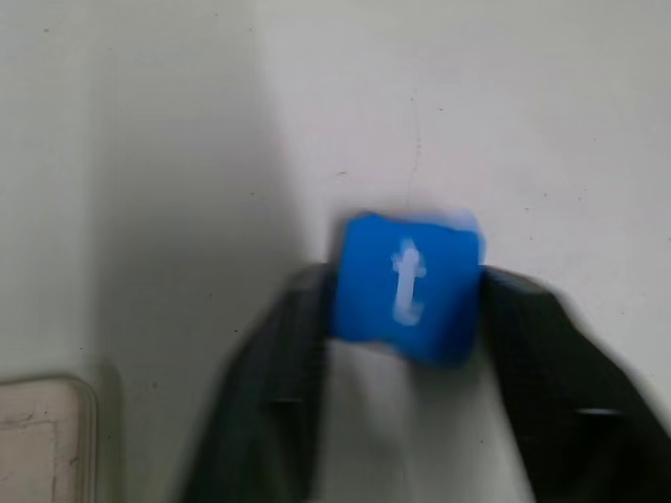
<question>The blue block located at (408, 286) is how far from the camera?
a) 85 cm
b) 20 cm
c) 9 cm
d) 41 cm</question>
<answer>c</answer>
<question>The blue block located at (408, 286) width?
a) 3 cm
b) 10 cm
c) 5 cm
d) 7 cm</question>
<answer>a</answer>
